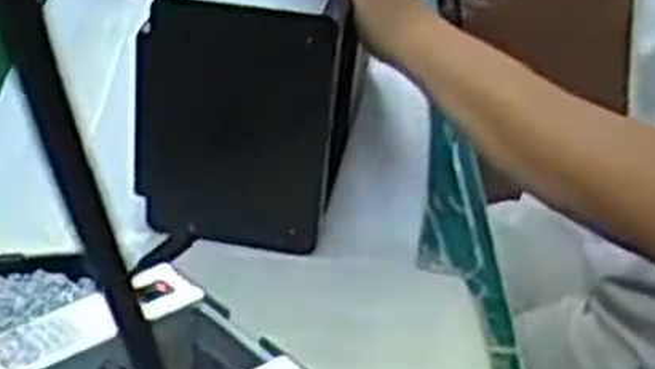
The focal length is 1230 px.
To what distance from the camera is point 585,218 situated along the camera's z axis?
0.90m

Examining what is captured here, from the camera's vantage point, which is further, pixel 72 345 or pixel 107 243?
pixel 107 243

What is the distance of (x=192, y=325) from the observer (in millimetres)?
626

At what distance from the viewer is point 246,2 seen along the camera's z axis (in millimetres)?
859

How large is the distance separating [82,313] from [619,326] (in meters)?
0.64

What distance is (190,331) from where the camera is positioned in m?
0.63

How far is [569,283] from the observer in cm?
120.4

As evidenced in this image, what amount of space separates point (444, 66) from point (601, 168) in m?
0.13

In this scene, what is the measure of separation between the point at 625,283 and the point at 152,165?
423mm

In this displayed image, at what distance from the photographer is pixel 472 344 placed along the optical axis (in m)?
0.87

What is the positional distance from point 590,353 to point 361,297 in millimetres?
353

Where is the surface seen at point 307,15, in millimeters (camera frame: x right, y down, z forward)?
(-14, -117, 861)

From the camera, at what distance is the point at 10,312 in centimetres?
75.8

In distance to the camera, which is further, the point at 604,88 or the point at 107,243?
the point at 604,88

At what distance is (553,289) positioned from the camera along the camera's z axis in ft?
4.03

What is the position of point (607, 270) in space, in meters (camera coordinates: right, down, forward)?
(0.238, 0.074, 1.093)

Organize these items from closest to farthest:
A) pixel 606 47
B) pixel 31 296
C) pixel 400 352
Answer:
pixel 31 296, pixel 400 352, pixel 606 47

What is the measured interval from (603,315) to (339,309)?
331 mm

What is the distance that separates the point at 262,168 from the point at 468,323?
0.646 ft

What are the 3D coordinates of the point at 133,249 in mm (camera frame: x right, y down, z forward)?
(-155, 52, 977)

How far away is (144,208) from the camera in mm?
949

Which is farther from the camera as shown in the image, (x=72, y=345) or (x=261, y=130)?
(x=261, y=130)

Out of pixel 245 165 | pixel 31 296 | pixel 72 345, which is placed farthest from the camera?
pixel 245 165
